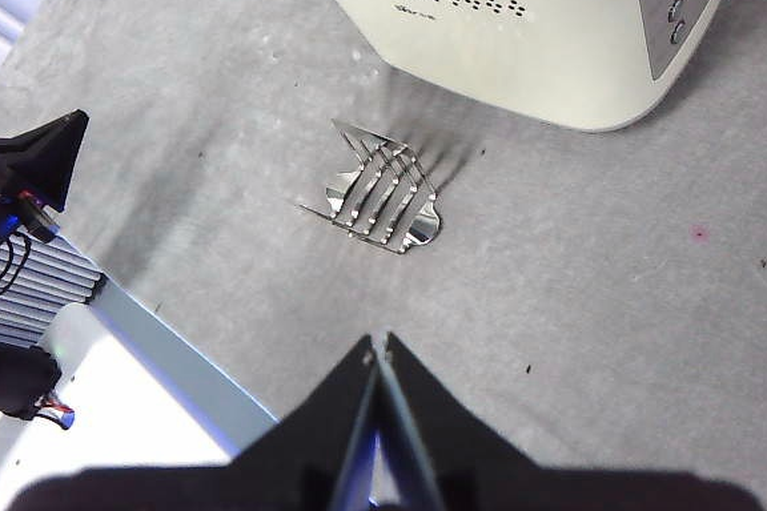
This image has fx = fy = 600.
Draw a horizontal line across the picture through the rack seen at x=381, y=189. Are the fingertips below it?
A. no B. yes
B

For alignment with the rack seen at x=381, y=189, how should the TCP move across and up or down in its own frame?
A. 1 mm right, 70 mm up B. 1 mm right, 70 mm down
B

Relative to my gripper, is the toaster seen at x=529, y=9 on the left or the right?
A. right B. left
A

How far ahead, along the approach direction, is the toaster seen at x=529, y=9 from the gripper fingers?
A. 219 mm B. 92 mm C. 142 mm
A

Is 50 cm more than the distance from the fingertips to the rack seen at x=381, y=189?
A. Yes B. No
A

